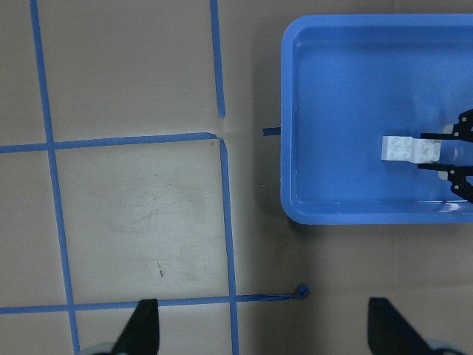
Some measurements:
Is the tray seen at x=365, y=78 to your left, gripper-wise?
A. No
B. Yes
A. No
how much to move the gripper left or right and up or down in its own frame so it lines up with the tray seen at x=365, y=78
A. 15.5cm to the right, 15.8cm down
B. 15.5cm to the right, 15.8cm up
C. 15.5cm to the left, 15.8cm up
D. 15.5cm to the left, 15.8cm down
B. 15.5cm to the right, 15.8cm up
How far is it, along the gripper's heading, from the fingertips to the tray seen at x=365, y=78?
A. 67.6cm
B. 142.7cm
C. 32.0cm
C. 32.0cm
